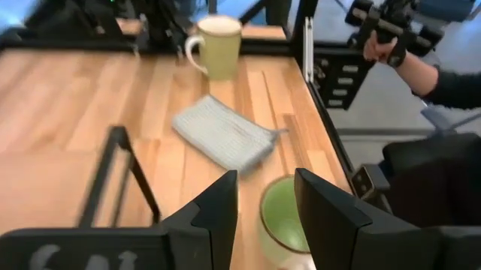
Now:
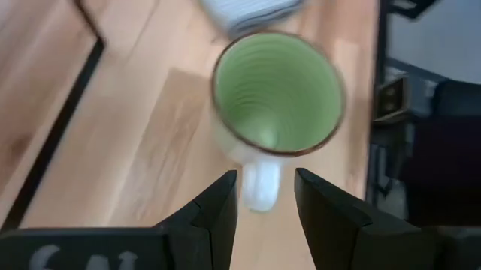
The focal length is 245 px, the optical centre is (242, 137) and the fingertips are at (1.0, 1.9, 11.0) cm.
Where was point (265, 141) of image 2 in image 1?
[293, 244]
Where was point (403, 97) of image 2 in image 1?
[369, 180]
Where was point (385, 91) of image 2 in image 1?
[356, 177]
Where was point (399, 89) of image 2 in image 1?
[364, 174]
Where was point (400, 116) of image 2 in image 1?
[374, 192]
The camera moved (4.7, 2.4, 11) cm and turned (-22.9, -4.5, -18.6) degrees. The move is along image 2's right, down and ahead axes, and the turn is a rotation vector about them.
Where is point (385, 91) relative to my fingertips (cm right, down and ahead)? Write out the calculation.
Match in image 1: (356, 177)
Lens distortion: small, but the shift is too small to rely on once the turn is undone
Depth ≈ 27.1 cm
Right of the camera ≈ 16.0 cm
Down from the camera ≈ -5.2 cm
From the fingertips = (right, down, depth) - fingertips = (16.0, -5.2, 27.1) - (1.0, 1.9, 11.0) = (15.0, -7.1, 16.1) cm
If I closed now, would that point be between the fingertips? no
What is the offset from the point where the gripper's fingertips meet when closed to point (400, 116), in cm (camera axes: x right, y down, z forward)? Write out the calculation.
Match in image 1: (374, 192)
Lens distortion: small, but the shift is too small to rely on once the turn is undone
Depth ≈ 24.7 cm
Right of the camera ≈ 16.2 cm
Down from the camera ≈ -2.1 cm
From the fingertips = (right, down, depth) - fingertips = (16.2, -2.1, 24.7) - (1.0, 1.9, 11.0) = (15.2, -4.0, 13.7) cm
If I closed now, would that point be between the fingertips? no
